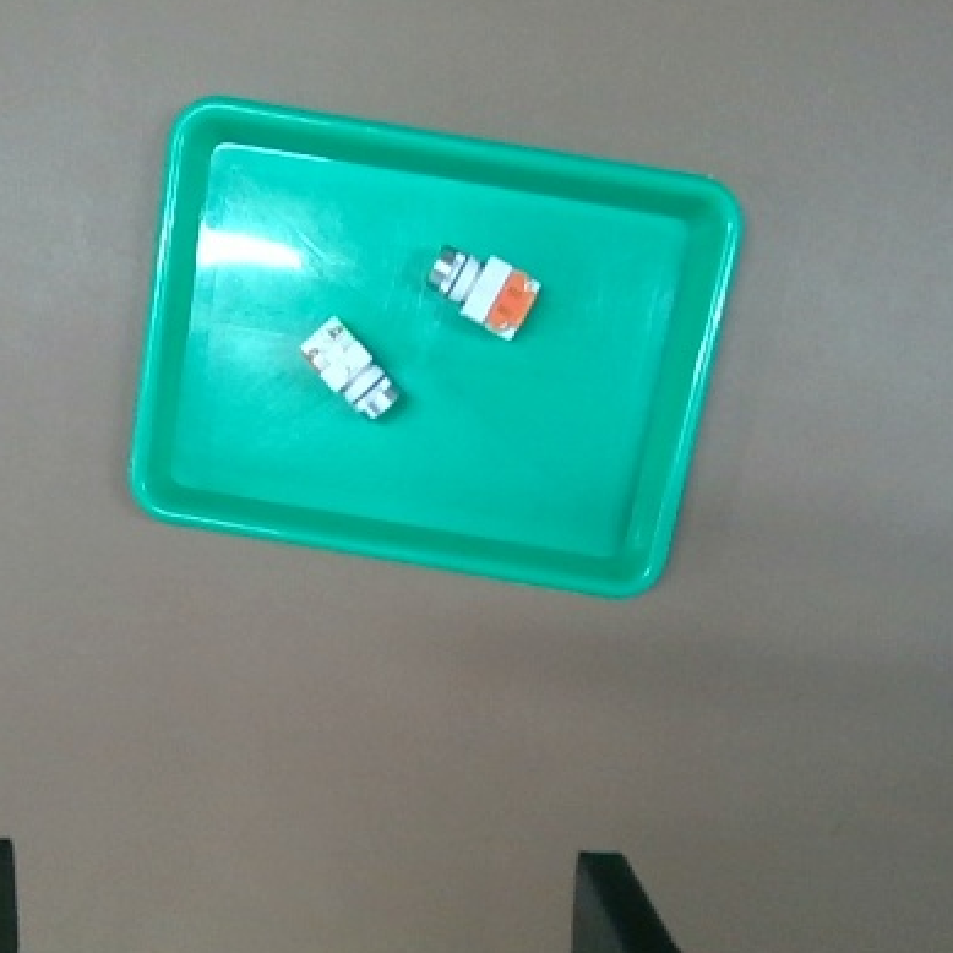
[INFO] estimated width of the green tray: 13.2 inches
